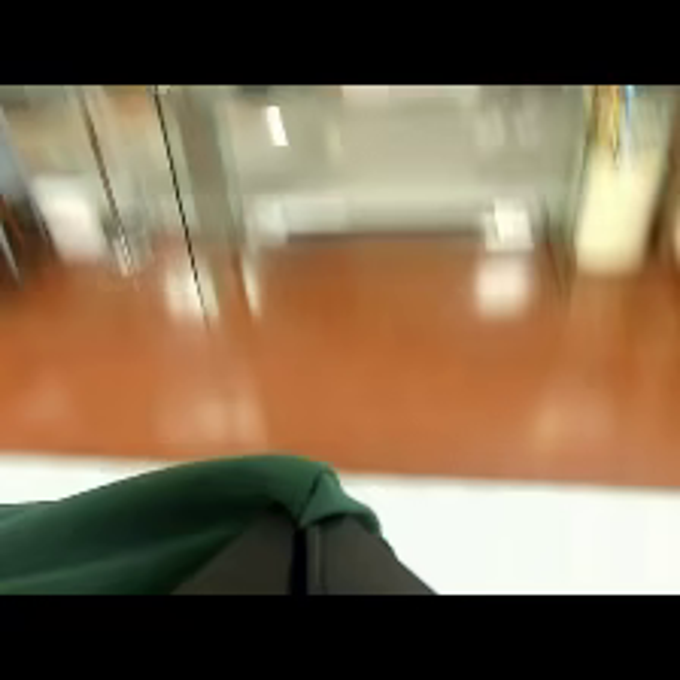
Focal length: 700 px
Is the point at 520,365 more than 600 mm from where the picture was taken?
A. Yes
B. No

A. Yes

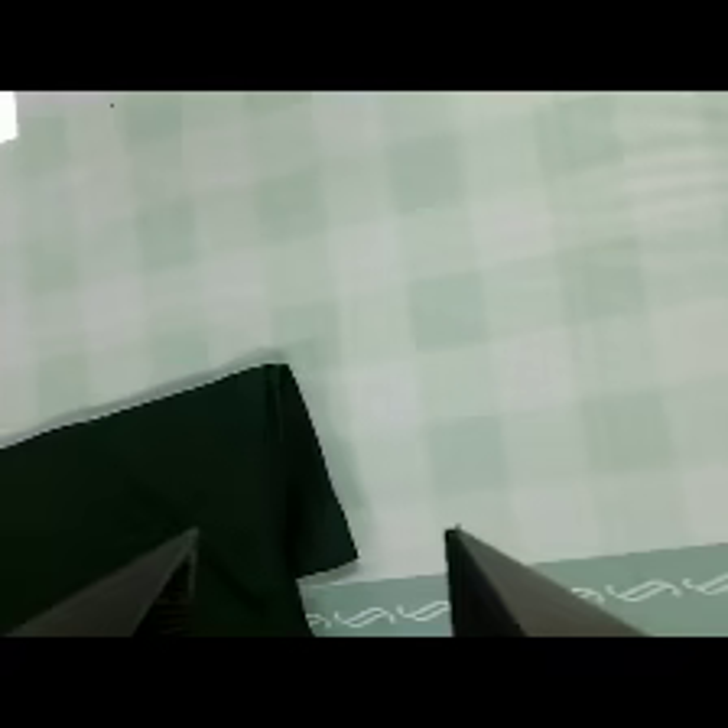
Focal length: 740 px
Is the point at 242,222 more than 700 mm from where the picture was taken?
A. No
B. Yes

A. No

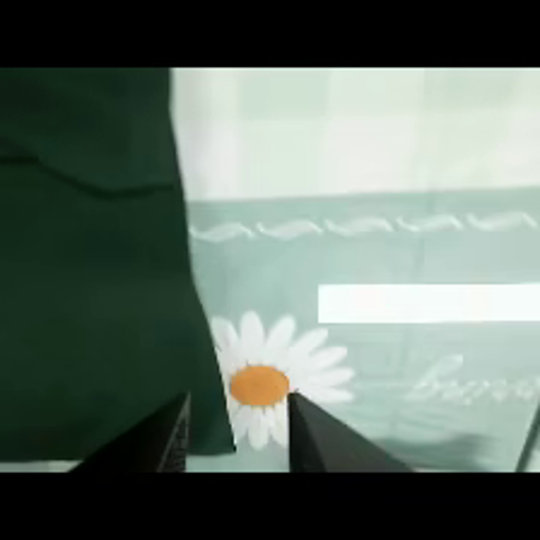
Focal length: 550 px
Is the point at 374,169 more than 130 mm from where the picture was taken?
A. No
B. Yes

B. Yes

